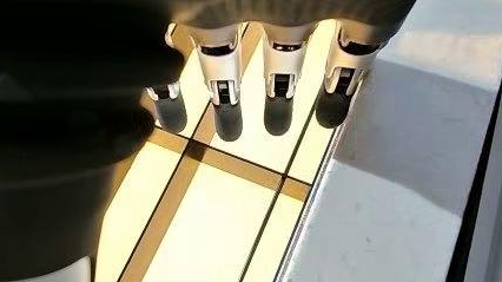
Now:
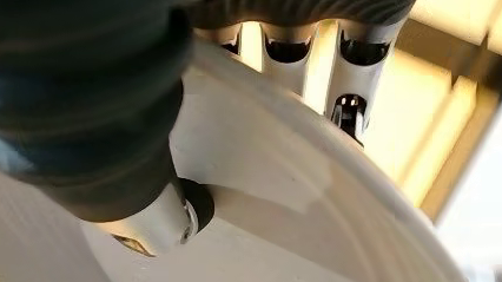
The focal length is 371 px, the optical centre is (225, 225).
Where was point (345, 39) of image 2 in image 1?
on the gripper
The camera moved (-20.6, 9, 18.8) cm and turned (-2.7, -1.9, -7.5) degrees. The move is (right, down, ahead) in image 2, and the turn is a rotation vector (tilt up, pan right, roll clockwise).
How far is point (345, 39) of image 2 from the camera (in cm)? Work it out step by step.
In image 1: it moves with the camera, so can't triangulate
Depth by eye ≈ 11.4 cm
